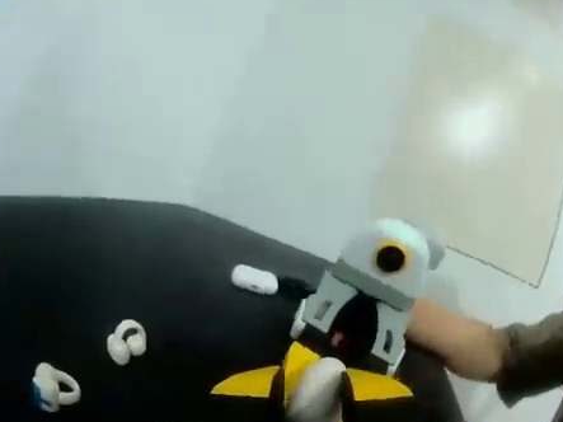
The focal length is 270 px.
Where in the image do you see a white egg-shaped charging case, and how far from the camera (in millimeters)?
(312, 404), 88 millimeters

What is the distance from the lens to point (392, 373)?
15.0cm

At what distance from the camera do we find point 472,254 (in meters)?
0.570

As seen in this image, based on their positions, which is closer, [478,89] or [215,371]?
[215,371]

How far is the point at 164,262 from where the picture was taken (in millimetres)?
306

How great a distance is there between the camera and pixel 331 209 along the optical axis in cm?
69.8

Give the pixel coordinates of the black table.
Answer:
(26, 276)

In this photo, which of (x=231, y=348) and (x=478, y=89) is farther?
(x=478, y=89)

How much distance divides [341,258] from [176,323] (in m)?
0.146

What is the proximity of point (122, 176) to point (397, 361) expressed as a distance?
0.648 meters

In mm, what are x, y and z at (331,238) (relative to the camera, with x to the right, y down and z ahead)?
(130, 71, 695)

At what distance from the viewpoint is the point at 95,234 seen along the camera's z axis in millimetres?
306

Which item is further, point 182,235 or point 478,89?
point 478,89

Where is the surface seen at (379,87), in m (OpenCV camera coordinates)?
(0.260, -0.356, 0.664)

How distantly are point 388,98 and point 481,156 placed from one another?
0.300 metres

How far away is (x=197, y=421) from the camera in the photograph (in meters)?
0.058

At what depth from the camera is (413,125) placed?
633 mm

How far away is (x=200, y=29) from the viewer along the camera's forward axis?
22.06 inches

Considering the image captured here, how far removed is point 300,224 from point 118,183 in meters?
0.484
